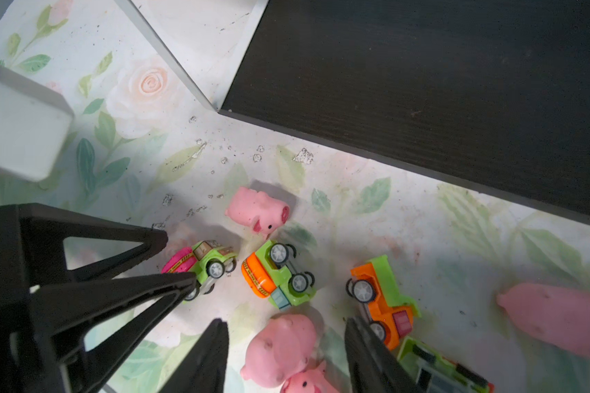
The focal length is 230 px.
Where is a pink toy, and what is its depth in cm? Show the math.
Pixel: (278, 353)
Edge pixels: (252, 339), (308, 361)
Span in pixels = sqrt((308 - 252)**2 + (361 - 339)**2) = 60 px
True span ~ 3.7 cm
Depth = focal length * true span / span in pixels = 230 * 3.7 / 60 = 14.2 cm
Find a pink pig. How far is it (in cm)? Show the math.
Pixel: (257, 211)
Edge pixels: (233, 196), (282, 225)
Span in pixels = sqrt((282 - 233)**2 + (225 - 196)**2) = 57 px
True span ~ 4.3 cm
Depth = focal length * true span / span in pixels = 230 * 4.3 / 57 = 17.4 cm
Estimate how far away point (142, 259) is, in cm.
18.0
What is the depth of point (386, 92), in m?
0.188
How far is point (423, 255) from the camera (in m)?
0.165
